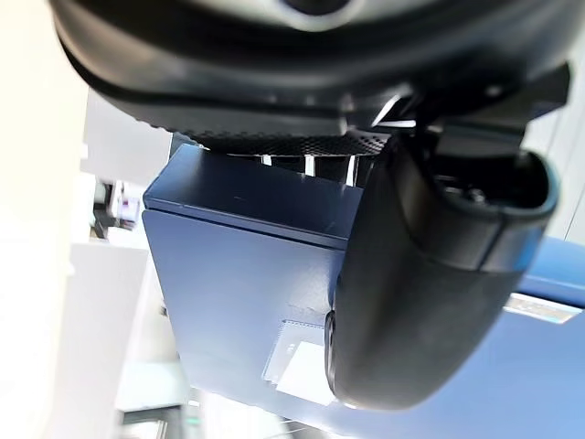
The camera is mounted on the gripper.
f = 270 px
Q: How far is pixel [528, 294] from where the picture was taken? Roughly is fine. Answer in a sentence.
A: From the lens, pixel [528, 294] is about 10cm away.
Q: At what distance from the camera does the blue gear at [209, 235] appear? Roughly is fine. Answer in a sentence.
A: I can't answer that: there isn't a blue gear in the photo.
